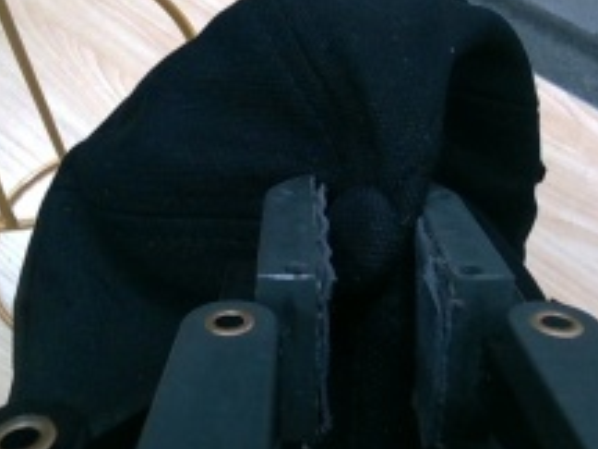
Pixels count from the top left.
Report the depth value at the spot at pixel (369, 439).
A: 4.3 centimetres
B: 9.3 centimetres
B
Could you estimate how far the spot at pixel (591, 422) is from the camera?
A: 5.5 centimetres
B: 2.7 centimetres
A
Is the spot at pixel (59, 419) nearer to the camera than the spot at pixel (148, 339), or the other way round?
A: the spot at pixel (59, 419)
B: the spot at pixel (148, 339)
A
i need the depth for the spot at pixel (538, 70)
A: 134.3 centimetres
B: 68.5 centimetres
A
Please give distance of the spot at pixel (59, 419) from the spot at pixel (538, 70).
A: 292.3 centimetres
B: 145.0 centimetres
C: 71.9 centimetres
B
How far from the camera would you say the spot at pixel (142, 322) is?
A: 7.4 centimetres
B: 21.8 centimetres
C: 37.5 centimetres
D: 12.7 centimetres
D
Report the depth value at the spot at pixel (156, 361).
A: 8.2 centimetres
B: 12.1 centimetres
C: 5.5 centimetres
B
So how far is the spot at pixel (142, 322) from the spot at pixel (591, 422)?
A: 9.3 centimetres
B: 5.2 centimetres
A
